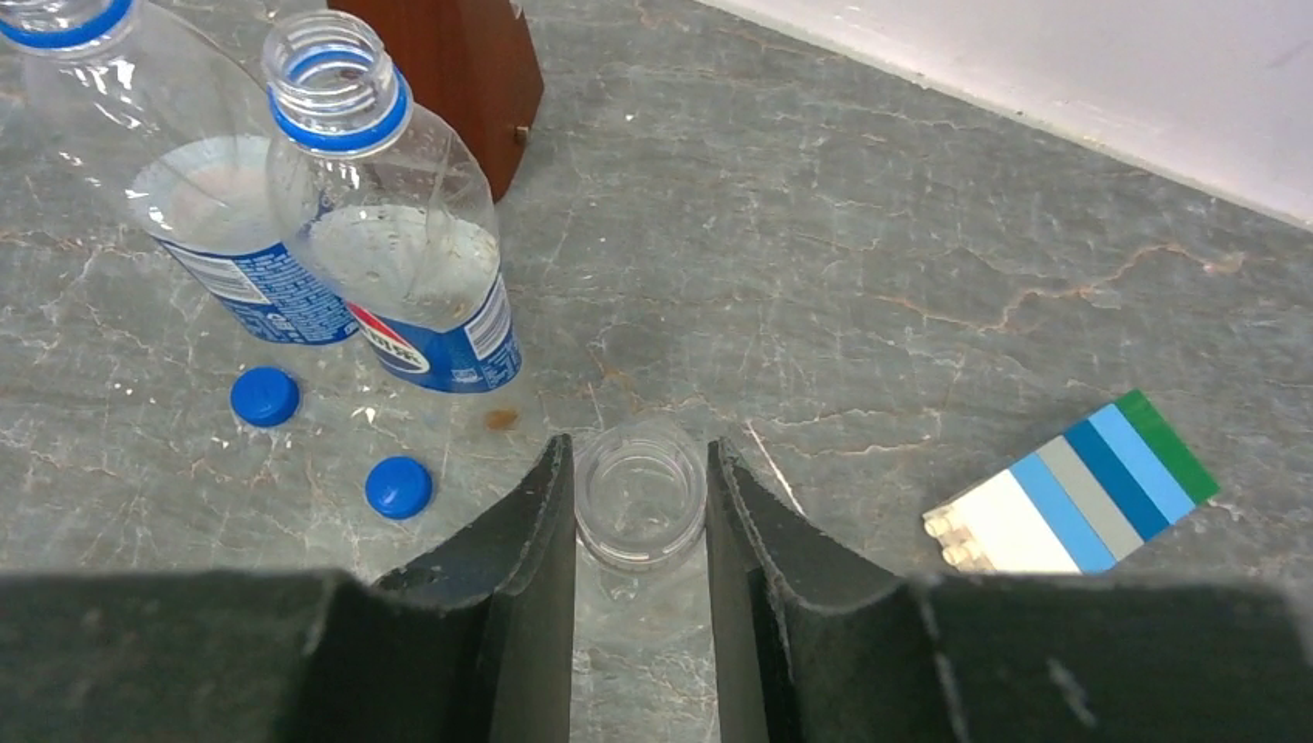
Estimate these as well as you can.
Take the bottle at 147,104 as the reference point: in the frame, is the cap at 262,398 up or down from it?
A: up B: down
B
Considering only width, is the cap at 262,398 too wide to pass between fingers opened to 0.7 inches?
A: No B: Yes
B
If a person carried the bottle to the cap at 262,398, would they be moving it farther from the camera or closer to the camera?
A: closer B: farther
B
